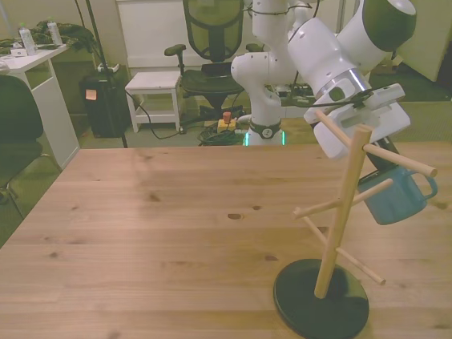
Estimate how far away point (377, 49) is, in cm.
55.6
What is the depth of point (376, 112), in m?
0.559
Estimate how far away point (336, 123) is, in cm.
50.6
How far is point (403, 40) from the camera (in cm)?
53.6
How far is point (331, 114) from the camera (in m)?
0.505
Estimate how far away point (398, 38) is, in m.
0.528
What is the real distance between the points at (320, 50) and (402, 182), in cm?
26.3
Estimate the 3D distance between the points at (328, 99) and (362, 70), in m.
0.157
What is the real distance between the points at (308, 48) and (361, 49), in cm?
9.7
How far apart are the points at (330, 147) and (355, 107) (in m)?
0.091
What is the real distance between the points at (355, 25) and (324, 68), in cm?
9.9
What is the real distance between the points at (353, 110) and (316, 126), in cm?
7.3
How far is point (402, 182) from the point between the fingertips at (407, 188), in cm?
1.8
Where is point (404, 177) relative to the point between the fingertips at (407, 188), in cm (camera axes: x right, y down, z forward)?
-1.0, -1.9, -0.7
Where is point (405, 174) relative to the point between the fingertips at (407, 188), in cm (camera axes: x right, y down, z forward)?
-0.4, -2.4, -0.3
